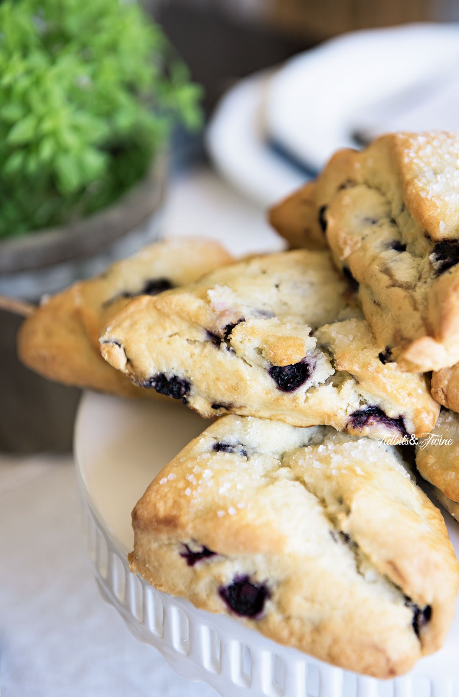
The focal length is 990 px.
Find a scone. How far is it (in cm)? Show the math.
Position in the image: (268, 350)
Edge pixels: (114, 317), (427, 384)
Span in the image = √((427 - 114)² + (384 - 317)²) = 320 px
Actual span ≈ 9.5 cm
Depth = focal length · actual span / span in the image = 990 · 9.5 / 320 = 29.4 cm
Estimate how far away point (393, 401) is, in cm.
28.3
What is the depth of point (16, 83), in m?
0.392
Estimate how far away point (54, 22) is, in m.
0.430
